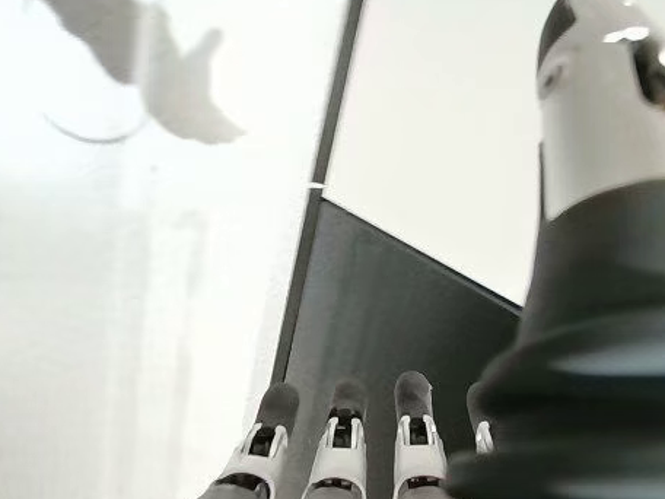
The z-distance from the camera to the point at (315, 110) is 57.8 centimetres.
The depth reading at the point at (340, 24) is 55.3 centimetres.
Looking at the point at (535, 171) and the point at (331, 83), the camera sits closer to the point at (535, 171).
